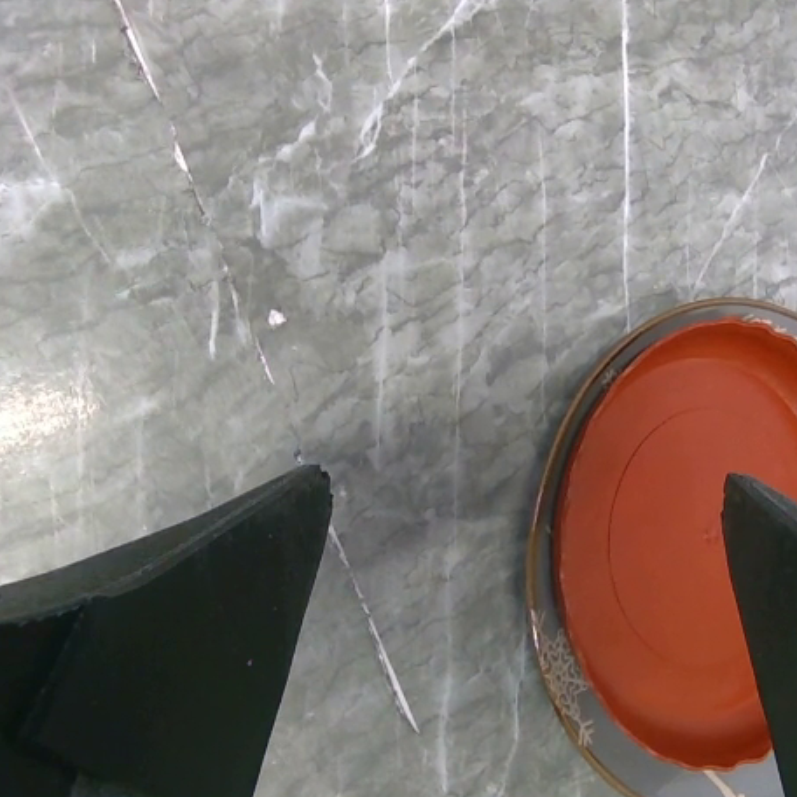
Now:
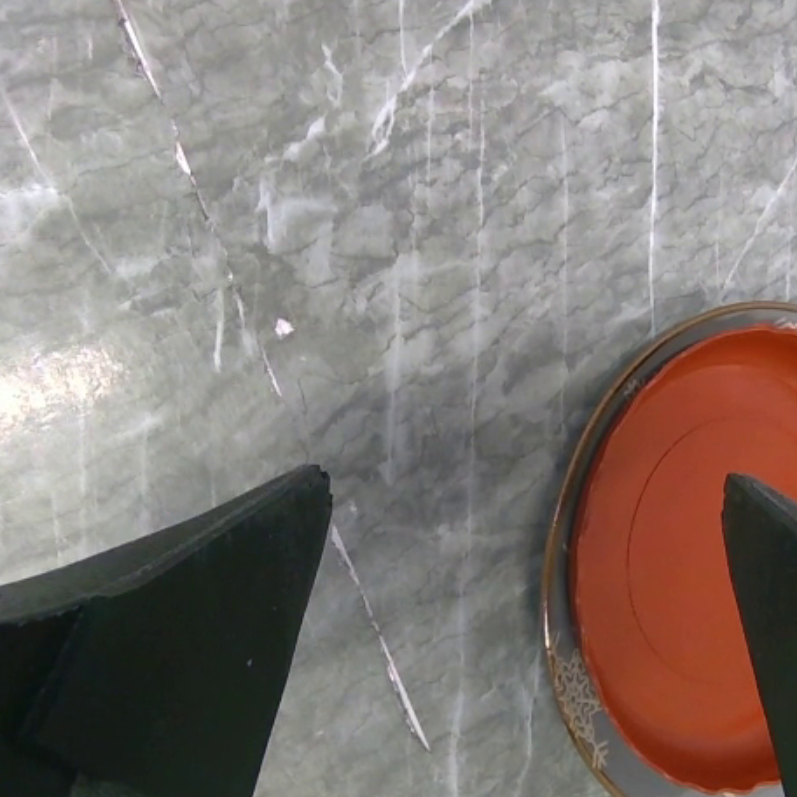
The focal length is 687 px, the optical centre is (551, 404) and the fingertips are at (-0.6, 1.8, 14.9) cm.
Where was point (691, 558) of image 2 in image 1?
[669, 543]
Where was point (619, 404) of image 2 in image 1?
[597, 393]
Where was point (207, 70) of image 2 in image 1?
[204, 76]
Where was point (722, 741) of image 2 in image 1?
[706, 722]
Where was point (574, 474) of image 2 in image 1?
[555, 462]
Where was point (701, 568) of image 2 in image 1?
[680, 554]
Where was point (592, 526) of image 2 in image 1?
[574, 512]
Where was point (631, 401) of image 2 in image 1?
[608, 390]
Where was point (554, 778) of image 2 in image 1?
[541, 762]
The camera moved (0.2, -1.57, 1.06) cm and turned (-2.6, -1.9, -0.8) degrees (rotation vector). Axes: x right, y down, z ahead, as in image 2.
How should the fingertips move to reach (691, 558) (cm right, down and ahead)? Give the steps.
In image 1: (669, 543)
Lens distortion: small
Without the rotation = (669, 543) rotated by (2.6, 1.9, 0.8) degrees = (690, 513)
Parallax in y = 513 - 558 = -45 px
Pixels from centre = 513 - 404 = 109 px
Depth = (focal length × move down - pixels from centre × move ahead) / parallax = (687 × (-1.57) - 109 × 1.06) / (-45) = (-1078.59 - 115.54) / (-45) = -1194.13 / (-45) = 26.5 cm
Right of the camera = (x - centre x) × depth / focal length = (691 - 551) × 26.5 / 687 = 5.4 cm
Down from the camera = (y - centre y) × depth / focal length = (558 - 404) × 26.5 / 687 = 5.9 cm
Offset = (right, down, depth) - fingertips = (5.4, 5.9, 26.5) - (-0.6, 1.8, 14.9) = (6.0, 4.1, 11.6) cm
Would closing now pinch that exact spot? no
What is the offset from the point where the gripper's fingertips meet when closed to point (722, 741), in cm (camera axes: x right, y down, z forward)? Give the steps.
In image 1: (706, 722)
Lens distortion: small
Without the rotation = (706, 722) rotated by (2.6, 1.9, 0.8) degrees = (723, 689)
Parallax in y = 689 - 741 = -52 px
Pixels from centre = 689 - 404 = 285 px
Depth = (focal length × move down - pixels from centre × move ahead) / parallax = (687 × (-1.57) - 285 × 1.06) / (-52) = (-1078.59 - 302.1) / (-52) = -1380.69 / (-52) = 26.6 cm
Right of the camera ≈ 6.7 cm
Down from the camera ≈ 13.2 cm
Offset = (right, down, depth) - fingertips = (6.7, 13.2, 26.6) - (-0.6, 1.8, 14.9) = (7.3, 11.4, 11.7) cm
Would closing now pinch that exact spot? no
